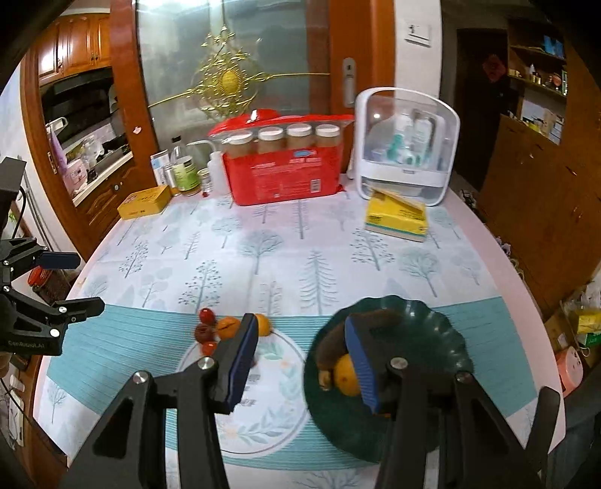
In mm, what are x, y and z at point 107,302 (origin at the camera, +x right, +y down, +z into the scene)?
(-424, 96, 363)

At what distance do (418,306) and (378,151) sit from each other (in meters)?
0.374

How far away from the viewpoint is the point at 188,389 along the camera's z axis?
0.197ft

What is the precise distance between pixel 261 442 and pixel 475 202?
2.538 meters

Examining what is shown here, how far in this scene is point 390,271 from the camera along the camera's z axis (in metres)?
0.400

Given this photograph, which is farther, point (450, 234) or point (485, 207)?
point (485, 207)

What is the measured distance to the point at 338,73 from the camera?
491mm

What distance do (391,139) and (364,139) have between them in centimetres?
8.9

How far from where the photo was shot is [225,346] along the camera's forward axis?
0.287ft

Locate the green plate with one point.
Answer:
(443,339)

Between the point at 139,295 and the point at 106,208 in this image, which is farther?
the point at 106,208

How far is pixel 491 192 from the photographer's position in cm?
151.2

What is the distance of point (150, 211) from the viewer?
58.8 centimetres

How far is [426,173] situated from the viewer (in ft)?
1.542

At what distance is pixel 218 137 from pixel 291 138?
6.49 inches

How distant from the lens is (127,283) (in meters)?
0.402

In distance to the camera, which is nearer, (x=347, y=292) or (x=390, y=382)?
(x=390, y=382)

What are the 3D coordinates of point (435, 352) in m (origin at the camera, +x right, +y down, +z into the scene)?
(0.195, 0.136, 0.273)
